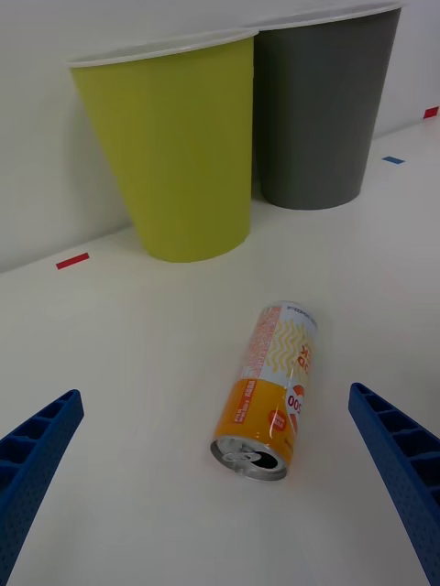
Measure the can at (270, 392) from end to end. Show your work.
Real span ≈ 13.5 cm
Endpoints: (243, 474), (299, 308)
Apparent span = sqrt((299 - 243)^2 + (474 - 308)^2) = 175 px
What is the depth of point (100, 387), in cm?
32.2
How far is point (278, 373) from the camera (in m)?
0.25
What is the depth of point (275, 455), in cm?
21.7
